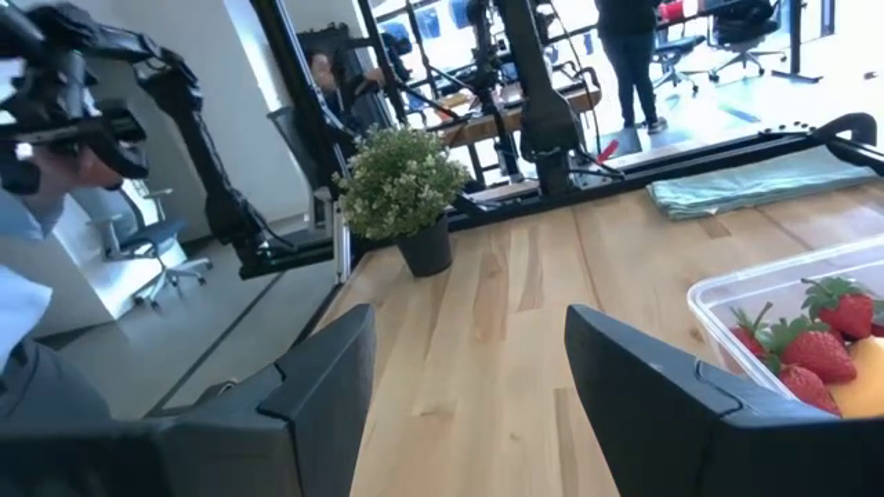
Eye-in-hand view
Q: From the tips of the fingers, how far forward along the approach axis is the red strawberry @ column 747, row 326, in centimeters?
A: It's 19 cm.
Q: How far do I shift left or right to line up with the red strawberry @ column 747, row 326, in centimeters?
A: Something like 22 cm to the right.
